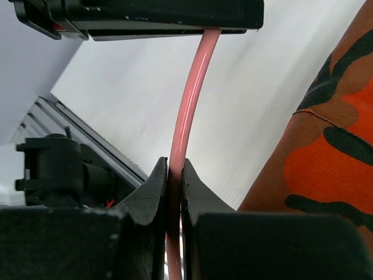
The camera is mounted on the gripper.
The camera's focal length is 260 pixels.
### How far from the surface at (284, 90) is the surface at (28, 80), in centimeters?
52.4cm

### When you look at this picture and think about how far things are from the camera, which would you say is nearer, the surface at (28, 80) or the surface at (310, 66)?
The surface at (310, 66)

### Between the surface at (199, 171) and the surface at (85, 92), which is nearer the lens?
The surface at (199, 171)

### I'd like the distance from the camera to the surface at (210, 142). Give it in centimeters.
37.1cm

